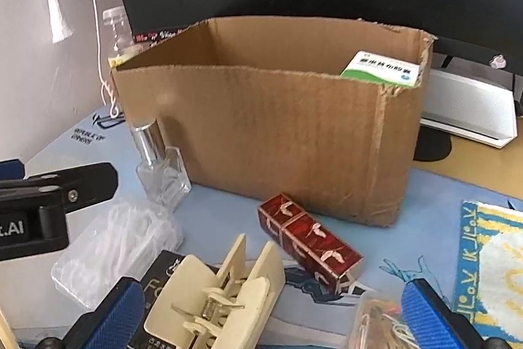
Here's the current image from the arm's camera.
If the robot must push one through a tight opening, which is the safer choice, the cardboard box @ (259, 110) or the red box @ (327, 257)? the red box
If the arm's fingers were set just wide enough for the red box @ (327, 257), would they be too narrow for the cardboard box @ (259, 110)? yes
